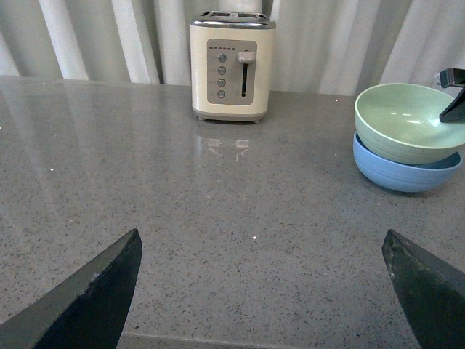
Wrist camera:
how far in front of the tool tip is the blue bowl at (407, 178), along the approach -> About 0.234 m, forward only.
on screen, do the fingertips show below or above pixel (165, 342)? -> The fingertips appear above pixel (165, 342) in the picture.
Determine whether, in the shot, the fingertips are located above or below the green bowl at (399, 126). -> In the shot, the fingertips are below the green bowl at (399, 126).
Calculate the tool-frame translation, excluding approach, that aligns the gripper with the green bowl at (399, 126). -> Move the gripper 0.240 m right and 0.077 m down.
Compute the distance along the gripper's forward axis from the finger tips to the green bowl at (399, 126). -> Roughly 0.329 m ahead of the tips.
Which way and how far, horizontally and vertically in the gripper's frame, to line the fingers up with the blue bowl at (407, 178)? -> Aligning the claw with the blue bowl at (407, 178) in the end effector's frame takes 0.211 m right and 0.110 m down.
